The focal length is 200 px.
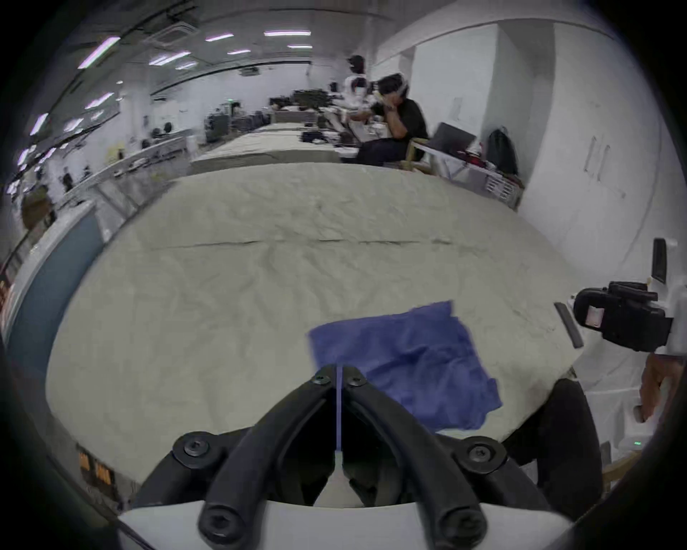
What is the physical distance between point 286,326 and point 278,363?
5.9cm

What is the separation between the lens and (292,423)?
2.24 inches

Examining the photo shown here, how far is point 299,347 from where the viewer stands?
0.27 m

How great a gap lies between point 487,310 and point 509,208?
3.675ft

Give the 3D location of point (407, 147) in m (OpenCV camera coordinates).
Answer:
(0.536, -1.079, 1.440)

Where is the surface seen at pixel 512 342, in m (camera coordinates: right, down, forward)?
(0.333, 0.130, 0.297)

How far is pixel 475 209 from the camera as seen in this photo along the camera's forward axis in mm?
776

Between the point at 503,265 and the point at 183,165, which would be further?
the point at 183,165

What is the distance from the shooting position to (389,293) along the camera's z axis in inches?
14.15

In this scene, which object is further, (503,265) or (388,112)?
(388,112)

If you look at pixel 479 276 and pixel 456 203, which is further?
pixel 456 203

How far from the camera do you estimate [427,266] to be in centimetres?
42.7

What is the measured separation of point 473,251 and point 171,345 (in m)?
0.72

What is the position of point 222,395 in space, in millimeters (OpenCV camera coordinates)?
(-154, 153, 200)

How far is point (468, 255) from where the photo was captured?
1.586ft

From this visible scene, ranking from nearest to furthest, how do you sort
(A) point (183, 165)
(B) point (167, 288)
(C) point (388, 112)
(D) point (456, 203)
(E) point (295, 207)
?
1. (B) point (167, 288)
2. (E) point (295, 207)
3. (D) point (456, 203)
4. (C) point (388, 112)
5. (A) point (183, 165)

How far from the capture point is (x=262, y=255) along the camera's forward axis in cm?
39.1

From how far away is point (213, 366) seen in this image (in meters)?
0.23

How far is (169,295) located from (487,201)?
4.672 feet

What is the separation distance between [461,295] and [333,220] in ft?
1.17

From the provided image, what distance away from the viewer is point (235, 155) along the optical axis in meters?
1.14

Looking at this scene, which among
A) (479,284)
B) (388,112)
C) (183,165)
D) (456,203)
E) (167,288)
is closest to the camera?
(167,288)

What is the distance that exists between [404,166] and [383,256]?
4.782ft
